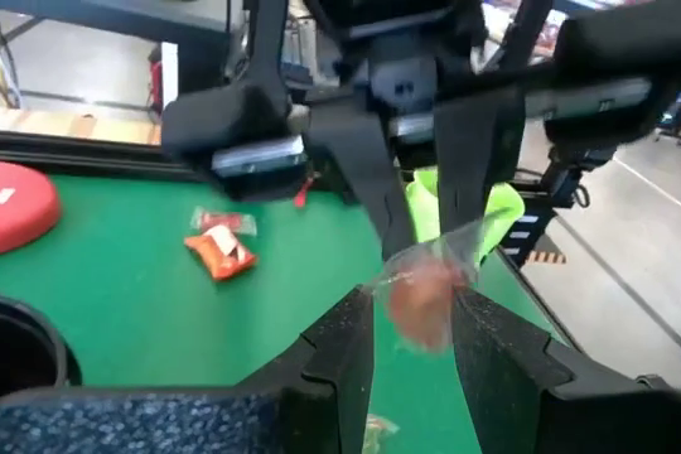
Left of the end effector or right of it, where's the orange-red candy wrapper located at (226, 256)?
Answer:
left
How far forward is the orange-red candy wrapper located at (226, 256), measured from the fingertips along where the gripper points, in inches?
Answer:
12.4
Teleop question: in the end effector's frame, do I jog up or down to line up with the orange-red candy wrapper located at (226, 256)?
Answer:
down
